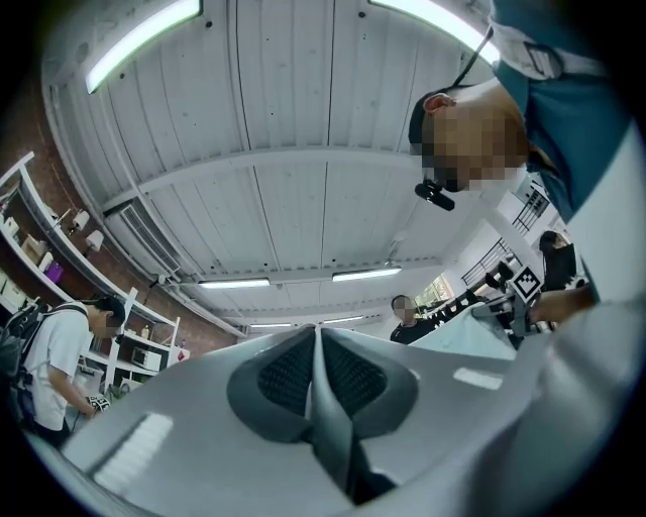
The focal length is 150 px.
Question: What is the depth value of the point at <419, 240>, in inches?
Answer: approximately 99 inches

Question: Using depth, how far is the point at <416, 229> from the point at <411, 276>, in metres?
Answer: approximately 1.74 metres

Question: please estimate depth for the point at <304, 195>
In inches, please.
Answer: approximately 66 inches

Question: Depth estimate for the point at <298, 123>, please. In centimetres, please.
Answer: approximately 110 centimetres

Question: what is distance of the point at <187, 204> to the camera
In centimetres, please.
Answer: approximately 148 centimetres

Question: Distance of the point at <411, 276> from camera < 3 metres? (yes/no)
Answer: no

